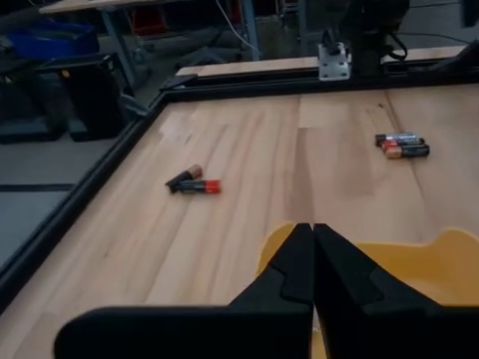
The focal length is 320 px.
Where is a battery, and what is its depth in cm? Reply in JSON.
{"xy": [188, 185], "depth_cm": 38.3}
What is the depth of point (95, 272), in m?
0.31
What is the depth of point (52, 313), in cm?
28.1
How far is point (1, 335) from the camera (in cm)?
27.0
